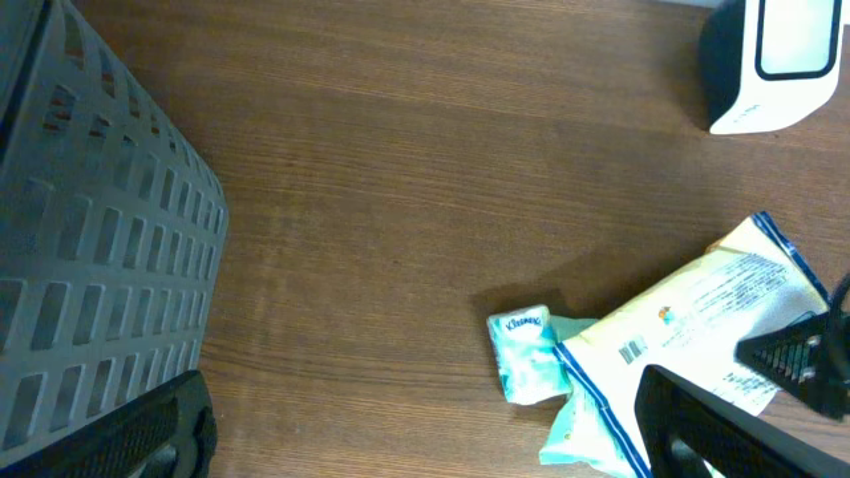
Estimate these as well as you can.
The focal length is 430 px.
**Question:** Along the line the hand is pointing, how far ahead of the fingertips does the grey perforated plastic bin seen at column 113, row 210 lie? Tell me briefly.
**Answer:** Roughly 12.1 centimeters ahead of the tips.

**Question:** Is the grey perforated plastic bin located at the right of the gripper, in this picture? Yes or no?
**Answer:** No.

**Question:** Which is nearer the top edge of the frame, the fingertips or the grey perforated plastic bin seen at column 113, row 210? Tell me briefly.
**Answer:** The grey perforated plastic bin seen at column 113, row 210 is nearer the top of the frame than the fingertips.

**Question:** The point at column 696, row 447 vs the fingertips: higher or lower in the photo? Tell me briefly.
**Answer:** In the photo, the point at column 696, row 447 appears lower than the fingertips.

